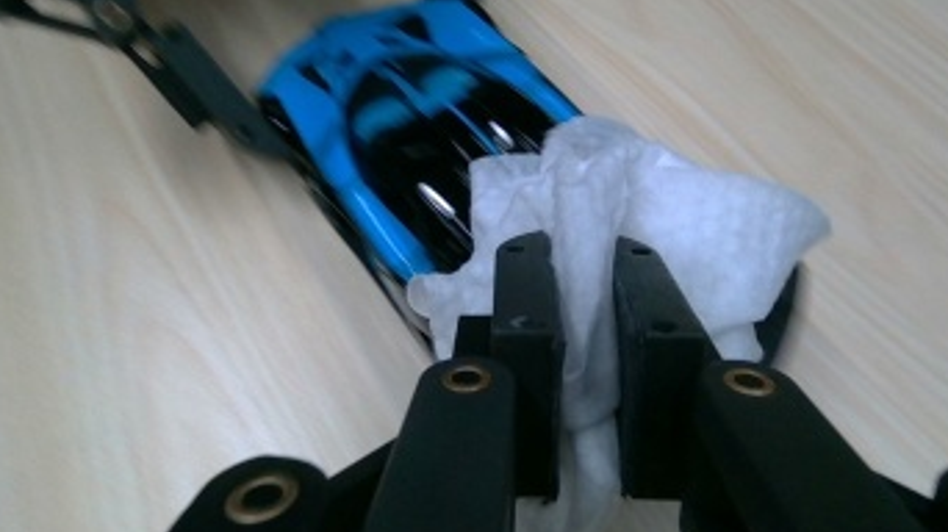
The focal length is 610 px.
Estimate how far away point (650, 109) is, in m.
0.18
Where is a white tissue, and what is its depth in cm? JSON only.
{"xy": [608, 187], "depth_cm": 8.9}
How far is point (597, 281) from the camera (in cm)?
8.6
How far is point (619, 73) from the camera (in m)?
0.19
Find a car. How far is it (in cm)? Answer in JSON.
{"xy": [403, 95], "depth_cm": 14.9}
